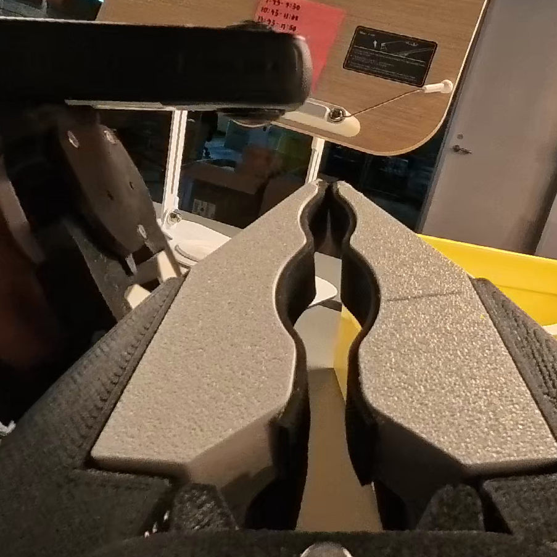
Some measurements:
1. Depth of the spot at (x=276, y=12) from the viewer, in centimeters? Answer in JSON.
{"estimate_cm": 41.5}
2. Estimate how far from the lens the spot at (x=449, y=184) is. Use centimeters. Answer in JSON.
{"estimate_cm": 391.9}
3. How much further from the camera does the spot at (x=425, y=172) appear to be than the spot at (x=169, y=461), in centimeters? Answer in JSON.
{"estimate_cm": 404.4}
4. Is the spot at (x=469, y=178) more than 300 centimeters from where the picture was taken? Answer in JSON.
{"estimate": true}
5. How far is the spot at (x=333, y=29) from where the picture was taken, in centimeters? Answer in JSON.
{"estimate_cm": 39.9}
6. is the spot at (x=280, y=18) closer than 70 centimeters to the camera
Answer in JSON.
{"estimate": true}
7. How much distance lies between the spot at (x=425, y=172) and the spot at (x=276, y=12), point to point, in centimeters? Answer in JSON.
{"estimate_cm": 398.4}
